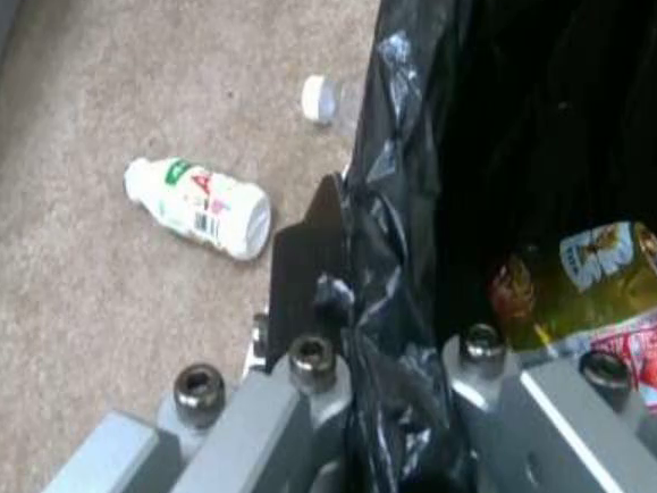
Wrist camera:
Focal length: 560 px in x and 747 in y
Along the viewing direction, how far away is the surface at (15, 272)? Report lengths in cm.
around 52.9 cm
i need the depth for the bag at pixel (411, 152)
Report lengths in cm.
around 10.6 cm
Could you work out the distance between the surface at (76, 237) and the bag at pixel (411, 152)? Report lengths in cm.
around 50.3 cm
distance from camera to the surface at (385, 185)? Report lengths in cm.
around 10.8 cm
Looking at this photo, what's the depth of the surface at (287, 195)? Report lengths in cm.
around 50.6 cm
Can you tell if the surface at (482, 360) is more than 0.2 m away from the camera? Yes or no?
no
